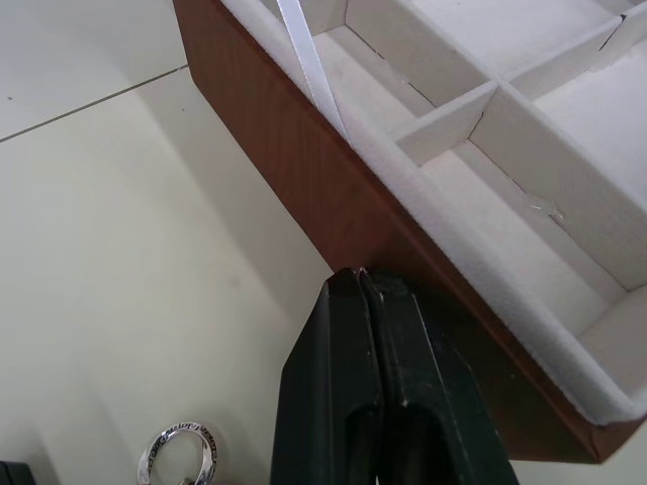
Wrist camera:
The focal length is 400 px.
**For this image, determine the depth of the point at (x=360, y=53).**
16.7 centimetres

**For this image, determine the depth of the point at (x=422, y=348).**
6.8 centimetres

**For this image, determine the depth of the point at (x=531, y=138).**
13.2 centimetres

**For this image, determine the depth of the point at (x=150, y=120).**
15.8 centimetres

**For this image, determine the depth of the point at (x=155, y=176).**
14.7 centimetres

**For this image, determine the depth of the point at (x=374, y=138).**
8.2 centimetres

